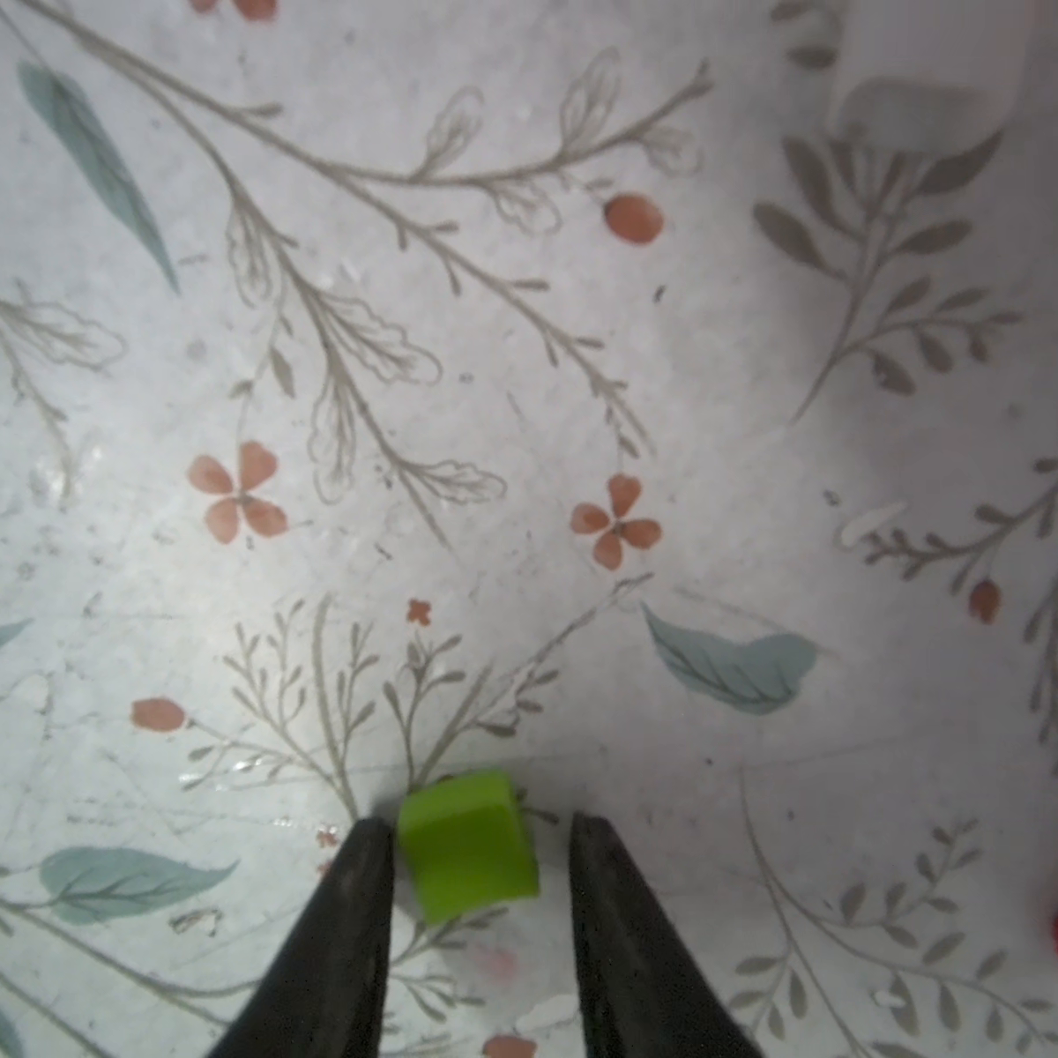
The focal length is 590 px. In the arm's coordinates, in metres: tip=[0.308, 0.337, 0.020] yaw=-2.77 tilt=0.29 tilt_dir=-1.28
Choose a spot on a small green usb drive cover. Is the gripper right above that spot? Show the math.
Small green usb drive cover: at (466, 855)
Spot straight below the gripper: (485, 855)
Offset right in the image ≈ -0.003 m
Offset up in the image ≈ 0.004 m
Image right, in the arm's axes = (cos(yaw), sin(yaw)) = (cos(-2.77), sin(-2.77)) = (-0.932, -0.363)
Image up, in the arm's axes = (-sin(yaw), cos(yaw)) = (0.363, -0.932)
Move = offset right × image right + offset up × image up = -0.003 × (-0.932, -0.363) + 0.004 × (0.363, -0.932) = (0.004, -0.003) m
Target = tip + move = (0.308, 0.337) + (0.004, -0.003) = (0.312, 0.334) m
Distance to move = √(0.004² + (-0.003)²) = 0.005 m
Lined up (within 0.02 m)? 0.005 < 0.02, so yes
